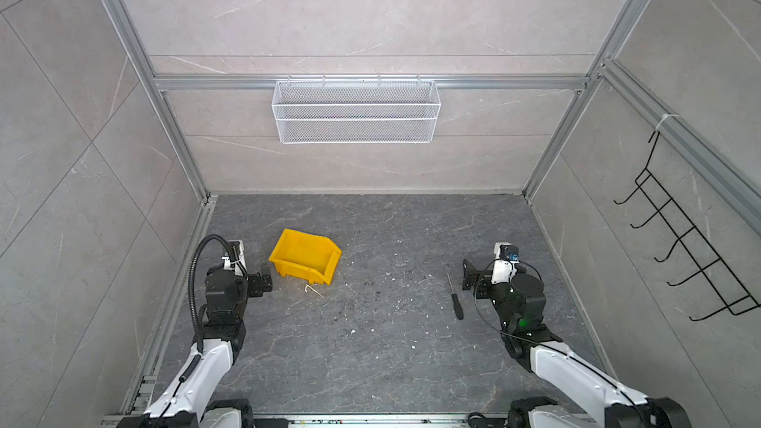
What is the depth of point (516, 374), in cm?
84.1
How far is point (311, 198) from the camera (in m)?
1.224
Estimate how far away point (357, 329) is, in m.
0.910
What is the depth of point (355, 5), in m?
0.810
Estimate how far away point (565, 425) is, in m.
0.565
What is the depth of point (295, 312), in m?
0.947
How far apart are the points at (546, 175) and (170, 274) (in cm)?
129.4
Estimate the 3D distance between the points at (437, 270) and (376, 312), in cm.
23.5
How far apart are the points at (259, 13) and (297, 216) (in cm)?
59.5
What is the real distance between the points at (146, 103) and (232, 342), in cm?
73.3
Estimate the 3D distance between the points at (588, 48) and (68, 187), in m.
1.252
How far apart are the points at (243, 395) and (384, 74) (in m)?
0.892
